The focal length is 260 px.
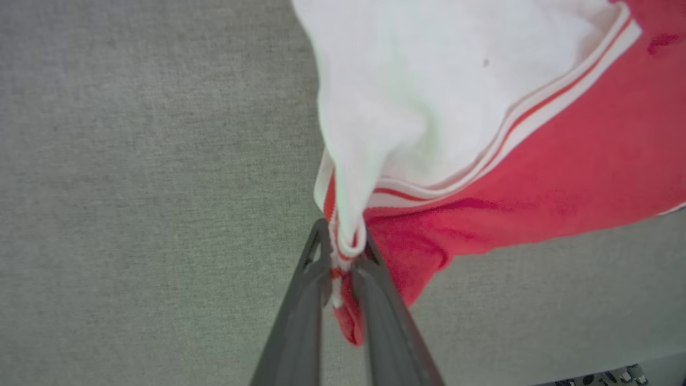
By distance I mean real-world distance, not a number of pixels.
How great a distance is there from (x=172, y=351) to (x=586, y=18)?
0.788 ft

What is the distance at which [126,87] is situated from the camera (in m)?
0.105

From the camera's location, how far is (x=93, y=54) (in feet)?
0.338

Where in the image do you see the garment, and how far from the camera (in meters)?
(482, 124), 0.103 meters

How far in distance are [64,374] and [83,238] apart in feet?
0.288

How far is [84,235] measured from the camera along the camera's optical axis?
11.3 cm

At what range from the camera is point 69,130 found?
10.7cm

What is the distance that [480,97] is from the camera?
102 mm

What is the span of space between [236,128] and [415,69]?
0.074m

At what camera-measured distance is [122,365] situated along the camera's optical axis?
12.9cm

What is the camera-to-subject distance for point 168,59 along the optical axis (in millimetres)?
104

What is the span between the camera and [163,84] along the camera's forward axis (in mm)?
105

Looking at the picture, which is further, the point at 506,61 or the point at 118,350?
the point at 118,350

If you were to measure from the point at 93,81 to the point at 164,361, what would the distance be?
0.446 feet

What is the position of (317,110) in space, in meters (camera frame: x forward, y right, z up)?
(0.107, -0.010, 0.030)

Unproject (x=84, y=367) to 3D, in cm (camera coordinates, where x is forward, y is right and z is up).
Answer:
(12.8, -13.6, -9.8)
